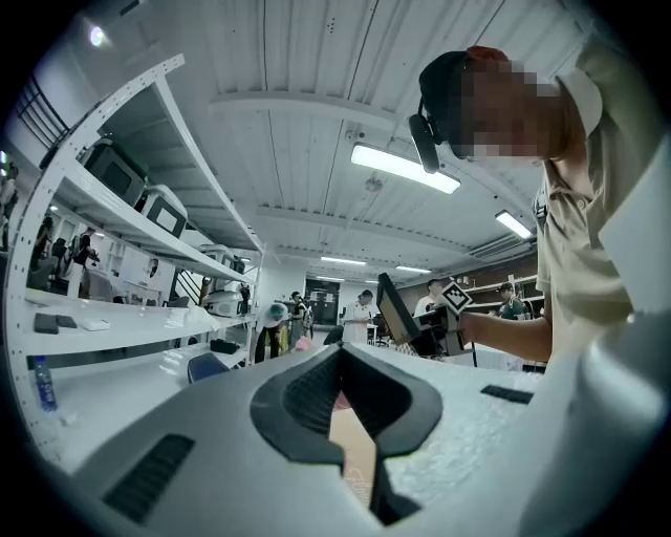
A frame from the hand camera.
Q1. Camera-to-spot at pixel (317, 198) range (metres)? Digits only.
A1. 2.46

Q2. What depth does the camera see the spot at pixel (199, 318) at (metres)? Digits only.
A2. 0.85

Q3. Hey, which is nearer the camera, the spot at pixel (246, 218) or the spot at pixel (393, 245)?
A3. spot at pixel (246, 218)

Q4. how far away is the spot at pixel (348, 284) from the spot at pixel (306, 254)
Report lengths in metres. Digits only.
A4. 1.89

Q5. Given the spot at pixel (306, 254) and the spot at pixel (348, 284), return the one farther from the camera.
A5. spot at pixel (348, 284)

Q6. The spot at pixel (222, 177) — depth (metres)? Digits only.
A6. 1.90

